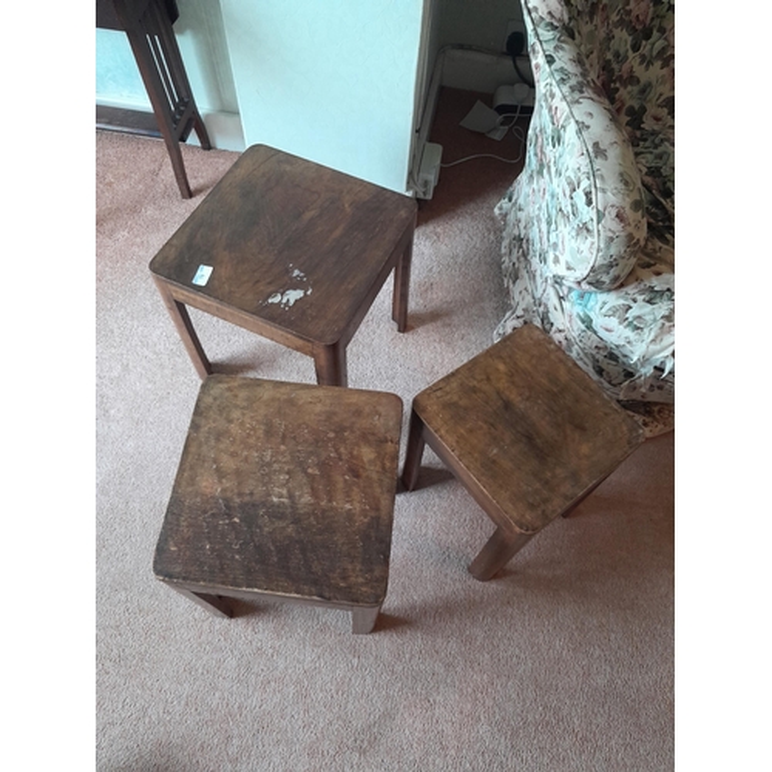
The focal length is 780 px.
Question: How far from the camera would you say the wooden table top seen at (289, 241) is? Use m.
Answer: 1.38 metres or so.

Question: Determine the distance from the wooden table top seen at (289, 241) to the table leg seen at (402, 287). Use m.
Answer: Just about 0.33 metres.

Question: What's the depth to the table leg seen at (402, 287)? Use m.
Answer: About 1.63 metres.

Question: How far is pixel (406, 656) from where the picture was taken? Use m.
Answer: I'd say 1.44 metres.

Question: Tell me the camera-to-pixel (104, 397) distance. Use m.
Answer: Close to 1.66 metres.

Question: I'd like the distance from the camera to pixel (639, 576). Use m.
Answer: I'd say 1.52 metres.

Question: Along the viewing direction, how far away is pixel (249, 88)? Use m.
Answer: 1.69 metres or so.

